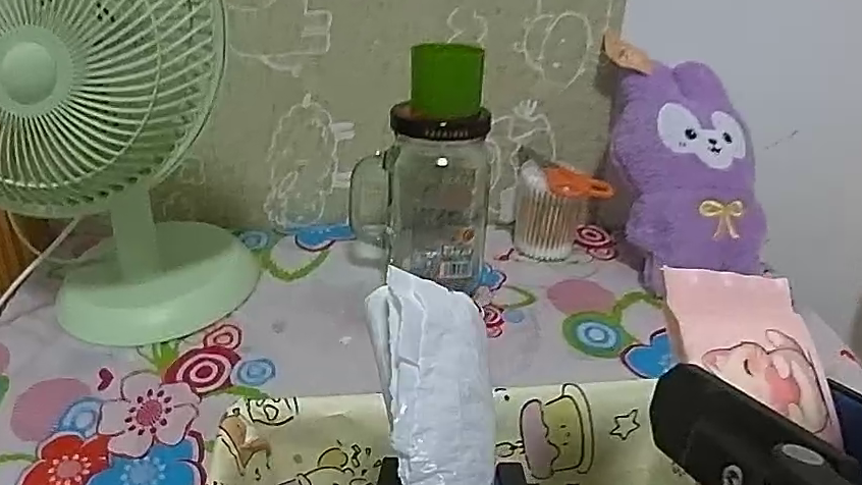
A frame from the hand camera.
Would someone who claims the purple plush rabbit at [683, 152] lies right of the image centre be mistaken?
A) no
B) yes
A) no
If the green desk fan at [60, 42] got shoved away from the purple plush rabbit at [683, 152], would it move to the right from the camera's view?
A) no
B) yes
A) no
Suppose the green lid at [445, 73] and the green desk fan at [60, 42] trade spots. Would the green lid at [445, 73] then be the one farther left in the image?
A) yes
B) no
A) yes
